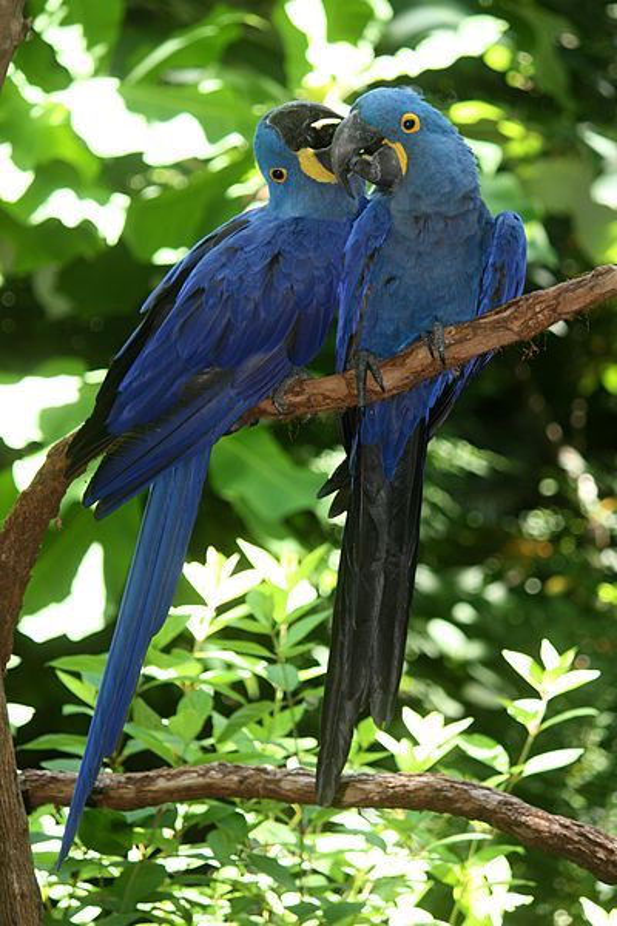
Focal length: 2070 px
**Question:** Tell me the distance from the camera to the hyacinth macaw located at (209, 380).
**Answer:** 2.23 m or so.

**Question:** What's the real length of the hyacinth macaw located at (209, 380), longest dimension?
**Answer:** Roughly 0.86 m.

